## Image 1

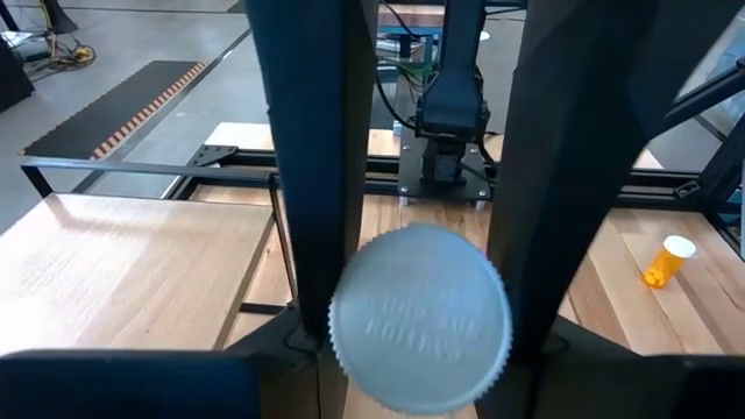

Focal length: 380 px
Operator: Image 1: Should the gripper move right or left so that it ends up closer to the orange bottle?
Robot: Right
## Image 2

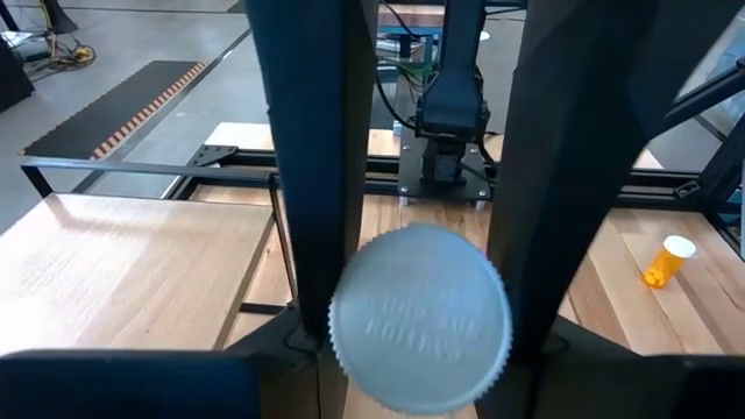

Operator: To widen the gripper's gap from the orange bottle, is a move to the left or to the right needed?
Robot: Left
